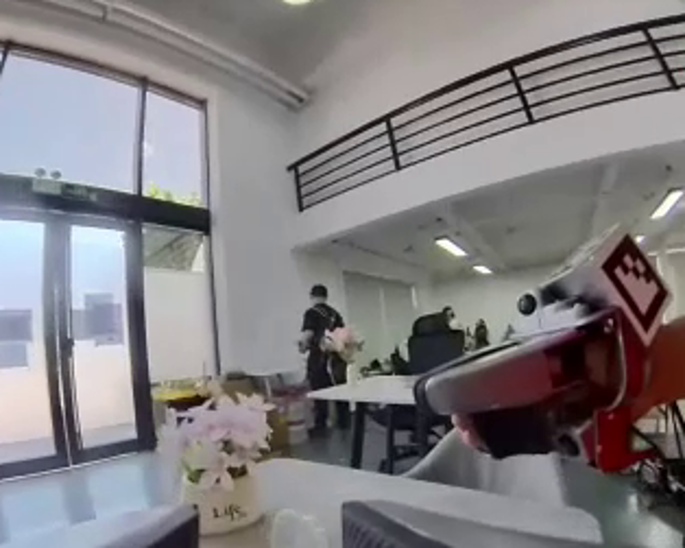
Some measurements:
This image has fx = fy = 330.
For the surface at (103, 418) versus the surface at (179, 378), closer to the camera is the surface at (103, 418).
Along the camera's viewing axis, the surface at (138, 394) is 2.38 m out.
The depth of the surface at (328, 156) is 4.16 m.
The vector from the surface at (485, 175) to the surface at (164, 143) has a length of 3.14 m.
In this image, the depth of the surface at (485, 175) is roughly 3.11 m.
The direct distance between the surface at (138, 394) and the surface at (328, 156) works out to 3.45 m.
The Euclidean distance from the surface at (419, 199) to the surface at (103, 418) measures 3.59 m.
Measured from the camera, the surface at (419, 199) is 3.41 m away.
